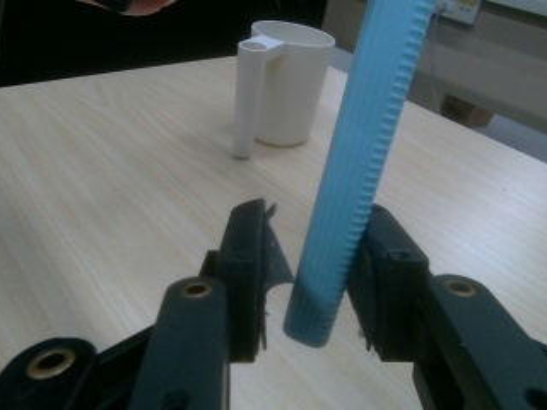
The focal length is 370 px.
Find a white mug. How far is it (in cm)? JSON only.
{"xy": [284, 55], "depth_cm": 30.2}
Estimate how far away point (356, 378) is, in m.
0.19
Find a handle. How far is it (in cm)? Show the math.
Pixel: (258, 48)
Opposite edges: (234, 133), (264, 37)
Size in pixels = sqrt((264 - 234)^2 + (133 - 37)^2) = 101 px
Actual size: about 8.0 cm
Depth = focal length * actual size / size in pixels = 370 * 8.0 / 101 = 29.3 cm
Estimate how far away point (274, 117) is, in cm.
33.6
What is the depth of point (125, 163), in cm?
30.2
